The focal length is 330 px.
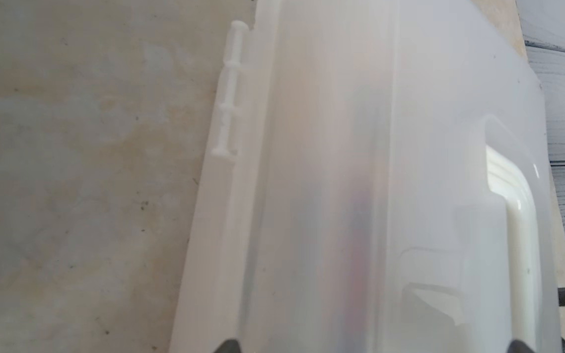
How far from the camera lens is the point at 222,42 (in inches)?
7.89

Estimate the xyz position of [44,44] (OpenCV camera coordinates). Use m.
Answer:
(-0.093, -0.051, 0.161)

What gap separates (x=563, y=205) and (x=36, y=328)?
2.309 ft

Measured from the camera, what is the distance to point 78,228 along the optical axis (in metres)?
0.160

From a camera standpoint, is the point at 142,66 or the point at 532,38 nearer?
the point at 142,66

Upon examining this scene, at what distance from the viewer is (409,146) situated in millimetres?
89

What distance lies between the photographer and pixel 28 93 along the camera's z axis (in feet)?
0.515

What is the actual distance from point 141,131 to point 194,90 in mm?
33

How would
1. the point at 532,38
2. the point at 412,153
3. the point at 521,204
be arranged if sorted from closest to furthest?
the point at 412,153 < the point at 521,204 < the point at 532,38

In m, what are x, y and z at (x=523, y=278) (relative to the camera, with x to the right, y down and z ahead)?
(0.095, 0.038, 0.116)

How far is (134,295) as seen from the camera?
0.168 meters

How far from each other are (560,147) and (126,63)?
2.148ft

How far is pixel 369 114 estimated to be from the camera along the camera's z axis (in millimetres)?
86

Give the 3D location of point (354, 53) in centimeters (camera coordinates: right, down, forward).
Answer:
(2.1, -3.3, 9.1)

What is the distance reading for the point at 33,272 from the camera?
15.3 cm

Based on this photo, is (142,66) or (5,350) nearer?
(5,350)

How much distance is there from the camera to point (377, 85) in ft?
0.287

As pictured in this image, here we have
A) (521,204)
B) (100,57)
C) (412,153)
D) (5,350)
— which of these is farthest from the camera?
(100,57)

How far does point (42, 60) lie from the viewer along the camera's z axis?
6.30 inches

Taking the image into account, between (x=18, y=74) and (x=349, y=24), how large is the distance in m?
0.133

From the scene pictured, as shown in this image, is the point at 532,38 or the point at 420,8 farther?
the point at 532,38

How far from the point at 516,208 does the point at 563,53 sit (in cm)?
56.4

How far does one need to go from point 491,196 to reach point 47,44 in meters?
0.187
